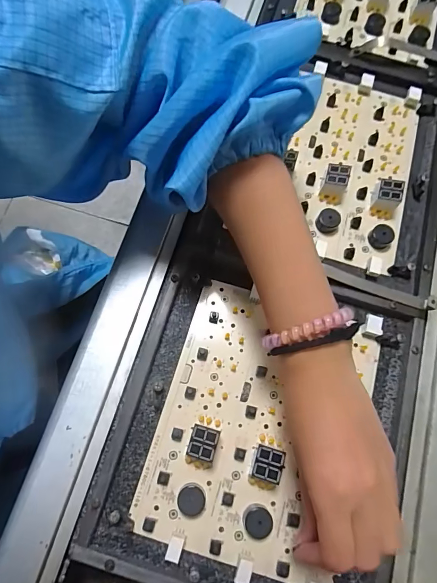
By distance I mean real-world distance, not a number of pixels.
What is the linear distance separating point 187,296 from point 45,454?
172mm

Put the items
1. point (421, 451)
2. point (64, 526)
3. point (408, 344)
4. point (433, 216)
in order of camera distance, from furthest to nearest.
1. point (433, 216)
2. point (408, 344)
3. point (421, 451)
4. point (64, 526)

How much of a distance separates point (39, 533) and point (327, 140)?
1.450 feet

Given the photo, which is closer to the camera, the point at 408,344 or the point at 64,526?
the point at 64,526

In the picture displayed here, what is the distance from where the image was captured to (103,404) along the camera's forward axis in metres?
0.296

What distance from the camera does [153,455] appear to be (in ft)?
0.950

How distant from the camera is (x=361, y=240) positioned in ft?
1.194

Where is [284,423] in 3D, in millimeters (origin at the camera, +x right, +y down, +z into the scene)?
(56, 112, 302)

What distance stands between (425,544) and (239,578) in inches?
5.74

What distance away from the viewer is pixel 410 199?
0.387 metres

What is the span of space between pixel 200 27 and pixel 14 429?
31.3 centimetres

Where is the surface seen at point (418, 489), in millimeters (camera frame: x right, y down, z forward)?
(160, 159, 286)

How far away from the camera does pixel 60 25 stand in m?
0.193

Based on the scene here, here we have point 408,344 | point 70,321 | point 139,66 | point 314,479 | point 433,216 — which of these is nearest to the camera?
point 314,479

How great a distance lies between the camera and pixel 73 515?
0.269 metres

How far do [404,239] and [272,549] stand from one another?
0.994 ft

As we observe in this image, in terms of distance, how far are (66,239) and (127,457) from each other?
36.1cm

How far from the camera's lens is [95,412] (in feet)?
0.958

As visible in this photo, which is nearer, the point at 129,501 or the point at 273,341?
the point at 273,341

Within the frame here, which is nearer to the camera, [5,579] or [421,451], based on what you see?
[5,579]

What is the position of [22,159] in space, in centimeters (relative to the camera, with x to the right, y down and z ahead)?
(-11.8, -7.9, 22.4)

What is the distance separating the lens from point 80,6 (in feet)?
0.655

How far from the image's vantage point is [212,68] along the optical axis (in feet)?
0.719
